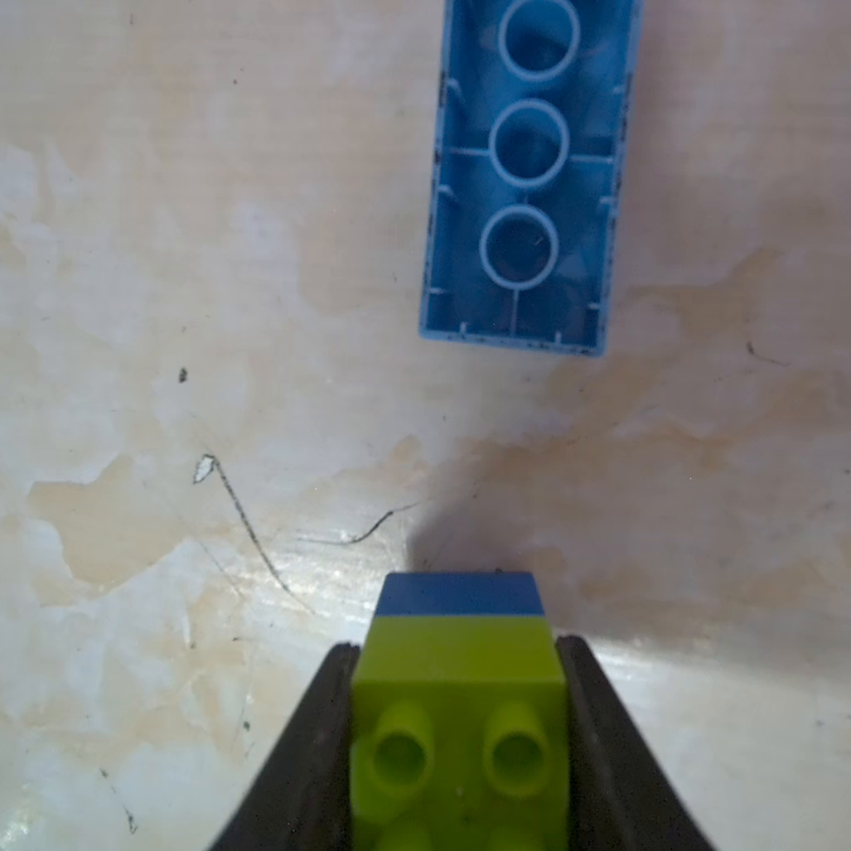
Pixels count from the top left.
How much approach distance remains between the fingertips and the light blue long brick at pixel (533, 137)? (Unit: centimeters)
4.0 centimeters.
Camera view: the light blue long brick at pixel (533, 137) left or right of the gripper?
Right.
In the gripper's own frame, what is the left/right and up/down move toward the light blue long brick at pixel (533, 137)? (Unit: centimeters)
Right 1.2 centimeters, up 7.6 centimeters.
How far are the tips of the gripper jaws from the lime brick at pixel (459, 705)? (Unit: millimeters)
17 millimeters.
